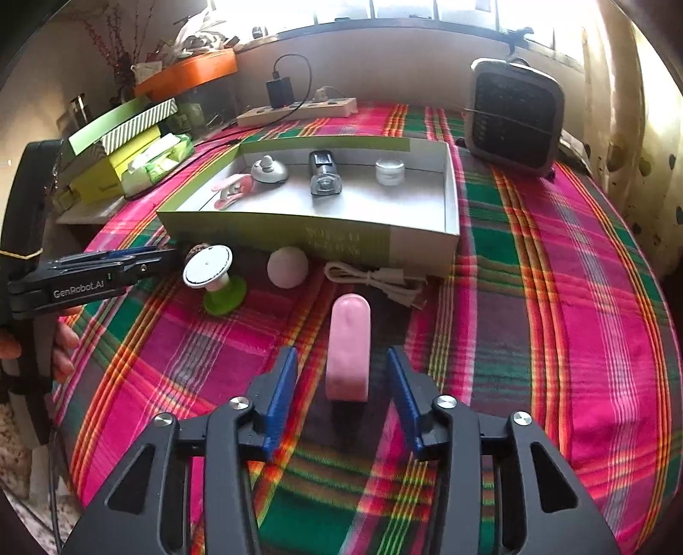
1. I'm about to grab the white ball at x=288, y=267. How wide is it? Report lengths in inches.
1.0
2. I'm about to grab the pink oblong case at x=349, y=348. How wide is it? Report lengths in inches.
0.7
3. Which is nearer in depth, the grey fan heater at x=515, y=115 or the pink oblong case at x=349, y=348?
pink oblong case
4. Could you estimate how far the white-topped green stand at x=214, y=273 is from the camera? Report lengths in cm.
13.7
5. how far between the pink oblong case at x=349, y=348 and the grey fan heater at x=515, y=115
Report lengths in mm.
289
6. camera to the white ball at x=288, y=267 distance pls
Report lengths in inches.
6.0
